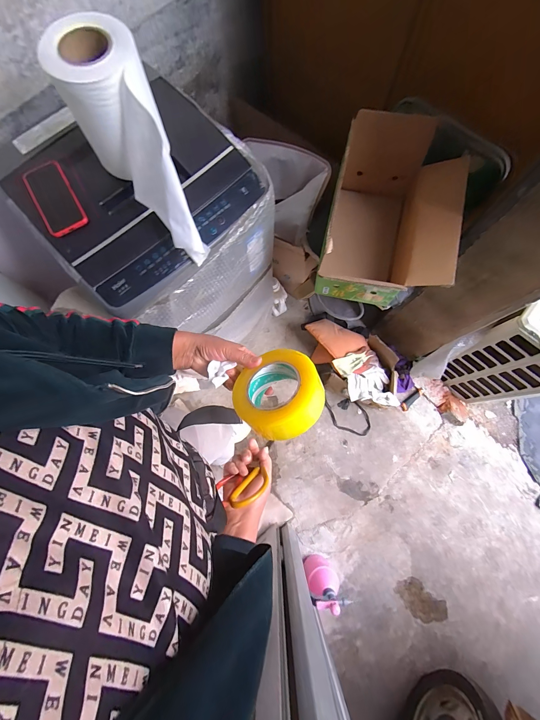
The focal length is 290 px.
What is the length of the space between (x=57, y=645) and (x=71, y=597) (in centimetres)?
2.0

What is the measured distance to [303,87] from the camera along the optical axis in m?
1.159

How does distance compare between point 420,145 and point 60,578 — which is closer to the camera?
point 60,578

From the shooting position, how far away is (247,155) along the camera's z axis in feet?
2.222

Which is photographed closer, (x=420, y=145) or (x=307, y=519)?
(x=420, y=145)

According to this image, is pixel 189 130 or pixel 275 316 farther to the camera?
pixel 275 316

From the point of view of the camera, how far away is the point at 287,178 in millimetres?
1041

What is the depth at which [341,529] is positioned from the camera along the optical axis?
1306 mm

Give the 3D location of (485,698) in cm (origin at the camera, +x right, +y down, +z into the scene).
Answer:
(73.6, 115.7, 98.3)

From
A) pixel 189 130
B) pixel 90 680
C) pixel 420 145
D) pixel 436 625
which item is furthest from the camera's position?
pixel 436 625

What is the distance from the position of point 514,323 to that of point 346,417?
730 mm

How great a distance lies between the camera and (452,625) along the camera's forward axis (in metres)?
1.230

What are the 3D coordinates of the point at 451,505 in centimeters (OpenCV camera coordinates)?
(82.3, 65.9, 130.5)

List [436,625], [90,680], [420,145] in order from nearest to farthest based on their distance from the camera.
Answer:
1. [90,680]
2. [420,145]
3. [436,625]

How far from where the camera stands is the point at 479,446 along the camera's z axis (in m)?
1.380

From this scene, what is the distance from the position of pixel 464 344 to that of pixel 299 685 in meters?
1.067

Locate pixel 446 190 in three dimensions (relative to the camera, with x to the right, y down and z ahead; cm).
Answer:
(47.0, -45.1, 76.5)

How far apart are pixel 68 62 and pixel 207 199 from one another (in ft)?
0.944

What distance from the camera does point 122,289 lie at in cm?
61.5

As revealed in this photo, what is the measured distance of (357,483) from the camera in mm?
1326

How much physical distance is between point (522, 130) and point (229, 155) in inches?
30.09

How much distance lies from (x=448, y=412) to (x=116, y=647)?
60.68 inches

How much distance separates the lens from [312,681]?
48.8 centimetres
